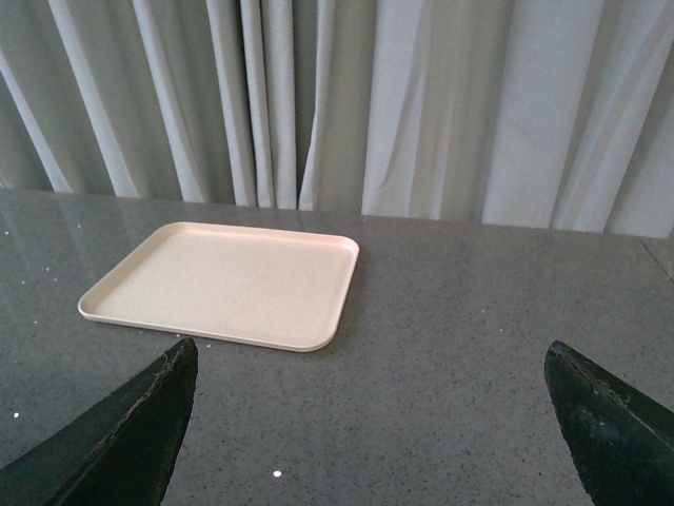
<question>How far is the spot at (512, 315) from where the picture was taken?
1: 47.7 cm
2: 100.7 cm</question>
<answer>1: 47.7 cm</answer>
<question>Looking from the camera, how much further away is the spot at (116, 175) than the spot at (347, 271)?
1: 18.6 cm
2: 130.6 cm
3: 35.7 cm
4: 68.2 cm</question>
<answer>1: 18.6 cm</answer>
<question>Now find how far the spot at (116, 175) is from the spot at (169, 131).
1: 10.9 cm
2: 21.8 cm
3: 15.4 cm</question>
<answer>3: 15.4 cm</answer>
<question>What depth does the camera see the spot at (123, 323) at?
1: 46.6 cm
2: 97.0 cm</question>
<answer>1: 46.6 cm</answer>
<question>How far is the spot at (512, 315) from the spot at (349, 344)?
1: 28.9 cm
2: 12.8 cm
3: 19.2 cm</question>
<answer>3: 19.2 cm</answer>
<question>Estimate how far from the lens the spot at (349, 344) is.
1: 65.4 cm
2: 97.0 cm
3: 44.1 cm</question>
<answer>3: 44.1 cm</answer>
